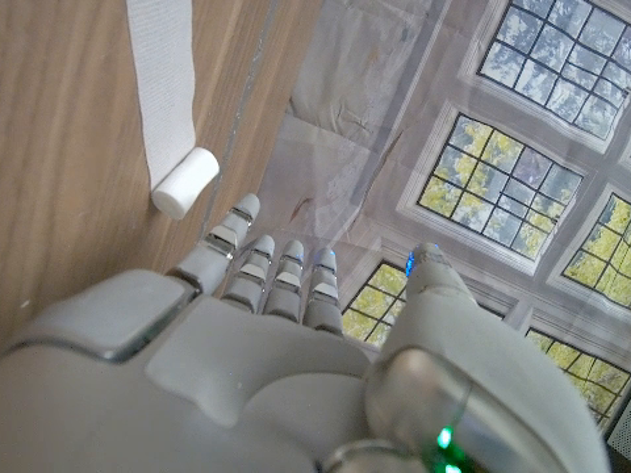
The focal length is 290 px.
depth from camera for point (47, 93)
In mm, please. approx. 99mm
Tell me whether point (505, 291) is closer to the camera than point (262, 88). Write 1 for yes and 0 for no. 0
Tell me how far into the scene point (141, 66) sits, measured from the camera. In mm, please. approx. 140mm
